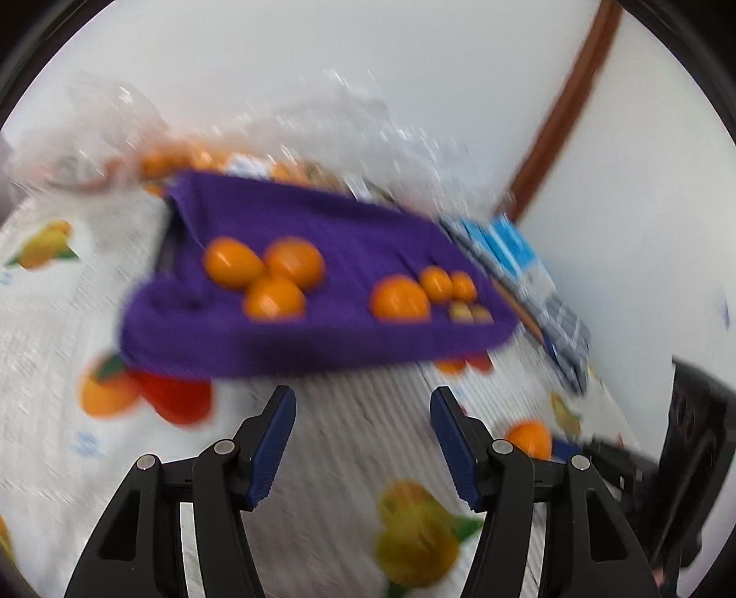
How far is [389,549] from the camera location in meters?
0.10

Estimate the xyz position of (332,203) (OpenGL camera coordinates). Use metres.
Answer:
(-0.036, 0.134, -0.308)

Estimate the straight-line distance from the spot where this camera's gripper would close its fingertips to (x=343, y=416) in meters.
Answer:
0.03

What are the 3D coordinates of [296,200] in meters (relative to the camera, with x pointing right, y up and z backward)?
(-0.074, 0.129, -0.284)

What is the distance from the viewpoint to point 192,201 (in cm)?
18.6

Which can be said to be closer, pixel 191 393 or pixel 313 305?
pixel 191 393

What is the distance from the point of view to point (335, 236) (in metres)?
0.29

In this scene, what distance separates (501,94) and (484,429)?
2.233ft

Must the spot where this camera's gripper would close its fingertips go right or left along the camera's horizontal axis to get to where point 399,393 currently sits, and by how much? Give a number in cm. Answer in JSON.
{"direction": "right", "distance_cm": 2.5}

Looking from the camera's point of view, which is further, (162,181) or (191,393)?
(162,181)

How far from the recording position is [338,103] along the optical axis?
35.1 centimetres

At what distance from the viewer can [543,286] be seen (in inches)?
15.52

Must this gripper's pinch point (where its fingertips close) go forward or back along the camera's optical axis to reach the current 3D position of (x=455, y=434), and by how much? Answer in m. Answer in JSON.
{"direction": "back", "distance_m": 0.046}

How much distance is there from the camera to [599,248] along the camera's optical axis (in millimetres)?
479

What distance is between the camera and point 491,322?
236 millimetres

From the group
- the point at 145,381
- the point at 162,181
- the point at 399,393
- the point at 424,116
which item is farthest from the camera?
the point at 424,116

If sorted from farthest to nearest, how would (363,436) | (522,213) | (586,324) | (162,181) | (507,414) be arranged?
(522,213) → (586,324) → (162,181) → (507,414) → (363,436)

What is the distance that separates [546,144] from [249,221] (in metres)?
0.74

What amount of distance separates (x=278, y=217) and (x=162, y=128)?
22.4 cm

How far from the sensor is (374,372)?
0.620 feet

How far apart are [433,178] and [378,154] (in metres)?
0.13

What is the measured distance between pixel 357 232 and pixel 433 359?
0.580 ft

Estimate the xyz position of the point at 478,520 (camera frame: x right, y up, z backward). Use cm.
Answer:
(7.0, -12.2, -12.9)

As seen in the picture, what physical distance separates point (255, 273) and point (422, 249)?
0.23 meters

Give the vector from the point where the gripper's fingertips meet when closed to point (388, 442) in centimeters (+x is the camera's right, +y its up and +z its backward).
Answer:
(1.5, -3.7, -2.3)

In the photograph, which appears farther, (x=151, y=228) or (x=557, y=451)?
(x=151, y=228)

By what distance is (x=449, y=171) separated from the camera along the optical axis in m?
0.54
